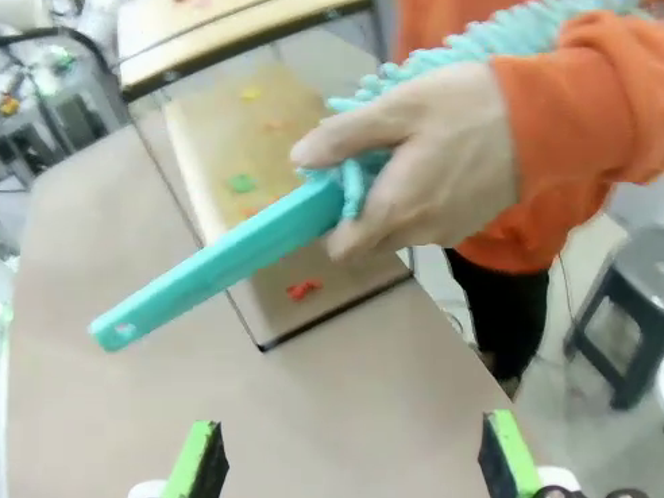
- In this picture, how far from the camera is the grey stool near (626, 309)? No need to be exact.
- That's 1.05 metres.
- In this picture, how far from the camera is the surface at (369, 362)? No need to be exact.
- That's 0.52 metres.
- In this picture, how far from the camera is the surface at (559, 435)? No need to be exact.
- That's 1.15 metres.
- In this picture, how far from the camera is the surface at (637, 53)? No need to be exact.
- That's 0.20 metres.
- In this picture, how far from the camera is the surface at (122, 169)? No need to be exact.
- That's 1.03 metres.
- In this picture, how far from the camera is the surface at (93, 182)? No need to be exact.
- That's 1.03 metres.
